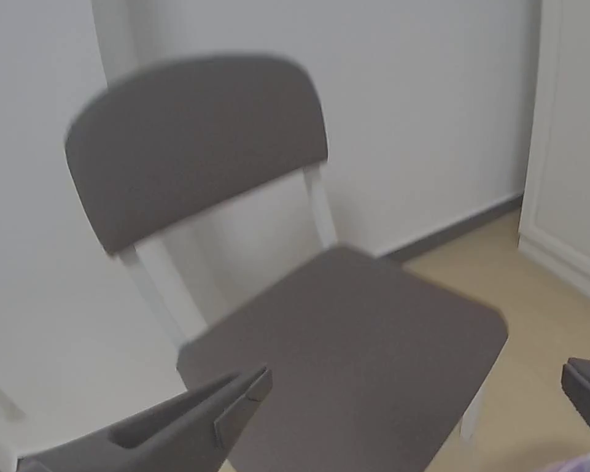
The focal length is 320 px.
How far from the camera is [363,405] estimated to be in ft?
1.137

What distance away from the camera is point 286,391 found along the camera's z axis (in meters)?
0.390

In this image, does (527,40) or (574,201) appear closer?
(574,201)

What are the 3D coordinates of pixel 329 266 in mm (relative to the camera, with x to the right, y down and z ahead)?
(61, 55, 570)

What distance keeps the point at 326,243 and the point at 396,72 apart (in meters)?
0.543

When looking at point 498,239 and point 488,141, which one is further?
point 498,239

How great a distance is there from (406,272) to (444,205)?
0.692 meters

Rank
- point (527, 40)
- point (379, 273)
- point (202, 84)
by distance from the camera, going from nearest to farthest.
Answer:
1. point (202, 84)
2. point (379, 273)
3. point (527, 40)

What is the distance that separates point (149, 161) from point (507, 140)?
3.942 ft

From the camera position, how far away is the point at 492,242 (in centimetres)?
112.0

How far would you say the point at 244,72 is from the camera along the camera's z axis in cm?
44.0

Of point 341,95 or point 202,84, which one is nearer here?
point 202,84

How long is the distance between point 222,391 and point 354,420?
0.311 metres

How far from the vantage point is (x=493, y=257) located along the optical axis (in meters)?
1.048

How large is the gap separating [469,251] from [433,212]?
0.801 feet

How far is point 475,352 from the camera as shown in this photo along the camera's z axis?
0.352 meters

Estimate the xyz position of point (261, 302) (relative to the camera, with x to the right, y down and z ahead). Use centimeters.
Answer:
(-5.6, 10.8, 53.8)

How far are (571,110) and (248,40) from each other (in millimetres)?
884

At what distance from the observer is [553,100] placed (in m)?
0.660

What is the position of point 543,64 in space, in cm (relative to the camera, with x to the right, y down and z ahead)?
(68.3, -51.0, 64.7)

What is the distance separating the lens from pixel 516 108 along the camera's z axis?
94.9cm

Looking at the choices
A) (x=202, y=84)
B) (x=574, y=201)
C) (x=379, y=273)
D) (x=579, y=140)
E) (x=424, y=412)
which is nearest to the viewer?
(x=424, y=412)

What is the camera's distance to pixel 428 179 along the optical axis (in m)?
0.999
